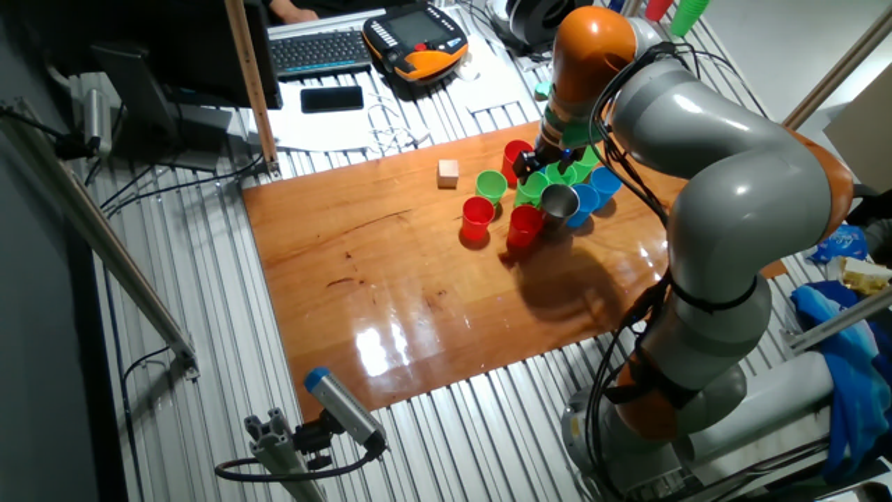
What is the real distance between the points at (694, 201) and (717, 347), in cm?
24.0
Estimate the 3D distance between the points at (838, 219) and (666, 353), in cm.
28.9
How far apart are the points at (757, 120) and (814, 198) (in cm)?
14.3
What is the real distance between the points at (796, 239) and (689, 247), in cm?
11.5
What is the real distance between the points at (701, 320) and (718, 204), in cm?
19.3
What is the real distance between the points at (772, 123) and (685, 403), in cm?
40.5
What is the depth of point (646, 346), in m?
0.943
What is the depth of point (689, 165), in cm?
83.9
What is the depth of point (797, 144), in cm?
75.0
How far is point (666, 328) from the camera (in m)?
0.901
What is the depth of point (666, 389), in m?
0.914
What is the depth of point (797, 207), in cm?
69.8
